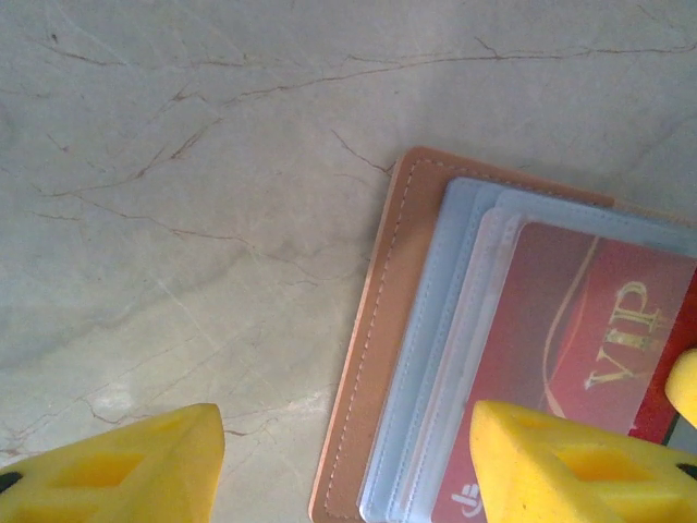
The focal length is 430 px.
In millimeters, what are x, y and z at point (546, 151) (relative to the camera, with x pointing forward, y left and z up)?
(113, -54, 29)

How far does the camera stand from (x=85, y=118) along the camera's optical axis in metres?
0.089

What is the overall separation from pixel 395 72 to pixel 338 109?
0.017 meters

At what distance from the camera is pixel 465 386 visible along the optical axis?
0.361ft

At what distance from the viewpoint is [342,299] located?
0.355 ft

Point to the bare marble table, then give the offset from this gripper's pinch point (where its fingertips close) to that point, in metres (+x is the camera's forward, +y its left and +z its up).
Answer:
[163, 163], offset (0.001, 0.040, 0.057)

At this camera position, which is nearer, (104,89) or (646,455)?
(646,455)

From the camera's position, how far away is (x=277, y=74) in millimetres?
95

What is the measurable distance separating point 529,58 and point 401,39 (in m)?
0.034

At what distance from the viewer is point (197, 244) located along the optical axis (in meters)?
0.098

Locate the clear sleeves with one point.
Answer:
(447, 360)

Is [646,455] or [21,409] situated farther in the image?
[21,409]

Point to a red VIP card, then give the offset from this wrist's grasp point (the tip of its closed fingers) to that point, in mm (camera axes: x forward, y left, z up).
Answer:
[588, 360], offset (18, -64, 10)

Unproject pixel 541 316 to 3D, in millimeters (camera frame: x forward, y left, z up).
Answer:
(108, -51, -14)

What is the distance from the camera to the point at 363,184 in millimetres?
104

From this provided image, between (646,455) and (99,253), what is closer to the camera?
(646,455)

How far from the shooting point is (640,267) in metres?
0.108

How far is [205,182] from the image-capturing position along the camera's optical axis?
9.6 centimetres

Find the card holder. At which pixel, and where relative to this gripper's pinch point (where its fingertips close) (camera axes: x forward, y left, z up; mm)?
(376, 327), offset (18, -8, 18)

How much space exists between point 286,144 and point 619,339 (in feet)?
0.321

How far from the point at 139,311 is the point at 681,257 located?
13.4 centimetres
